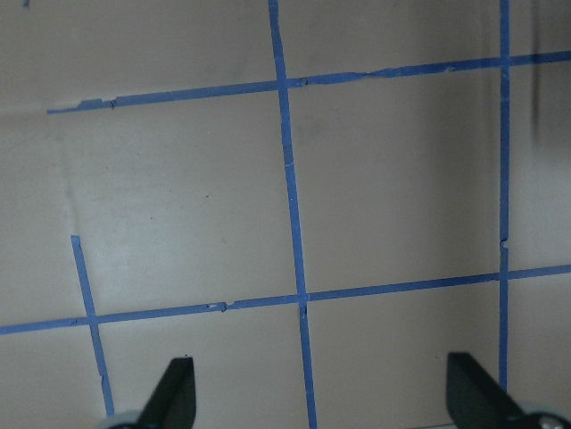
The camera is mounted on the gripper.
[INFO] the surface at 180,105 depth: 437 millimetres
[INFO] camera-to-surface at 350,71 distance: 436 millimetres
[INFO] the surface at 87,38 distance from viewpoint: 421 millimetres
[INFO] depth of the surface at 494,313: 495 millimetres
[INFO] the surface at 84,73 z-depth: 428 millimetres
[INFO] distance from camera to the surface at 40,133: 438 millimetres
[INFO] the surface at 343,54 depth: 432 millimetres
